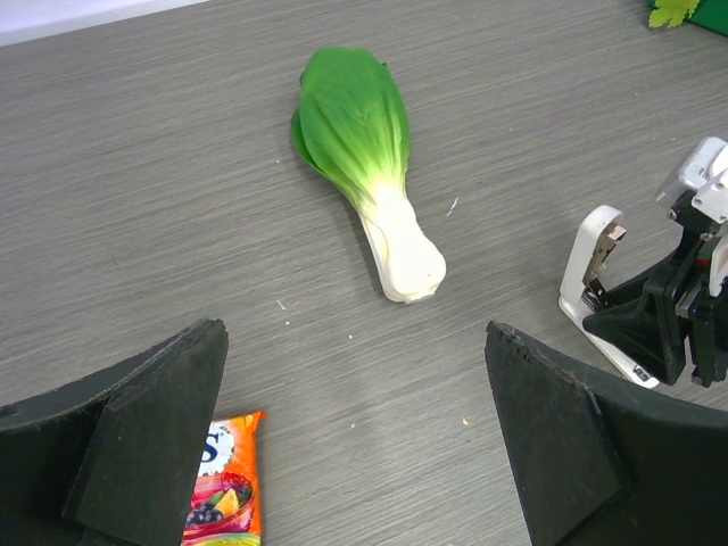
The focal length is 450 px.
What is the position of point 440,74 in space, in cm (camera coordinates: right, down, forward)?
(8.2, -21.7, 47.9)

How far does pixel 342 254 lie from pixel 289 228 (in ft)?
0.183

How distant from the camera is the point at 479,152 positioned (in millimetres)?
450

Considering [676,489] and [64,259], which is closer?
[676,489]

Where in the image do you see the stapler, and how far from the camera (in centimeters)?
(592, 267), 33.9 centimeters

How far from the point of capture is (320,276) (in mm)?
400

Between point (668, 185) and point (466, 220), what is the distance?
19.8 centimetres

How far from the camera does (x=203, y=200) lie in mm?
419

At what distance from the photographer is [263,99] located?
459mm

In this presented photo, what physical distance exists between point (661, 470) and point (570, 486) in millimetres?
31

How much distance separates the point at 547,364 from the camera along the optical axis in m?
0.102

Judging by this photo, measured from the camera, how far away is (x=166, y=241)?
1.327ft

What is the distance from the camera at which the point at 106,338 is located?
0.374 metres

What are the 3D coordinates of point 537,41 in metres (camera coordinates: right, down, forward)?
(0.195, -0.265, 0.501)

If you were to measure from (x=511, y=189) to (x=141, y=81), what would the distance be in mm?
394

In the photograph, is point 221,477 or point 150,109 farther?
point 150,109

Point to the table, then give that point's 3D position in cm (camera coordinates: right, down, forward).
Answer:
(353,375), at (-1.0, 8.4, 37.4)

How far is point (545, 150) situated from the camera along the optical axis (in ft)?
1.490

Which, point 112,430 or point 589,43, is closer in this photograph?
point 112,430
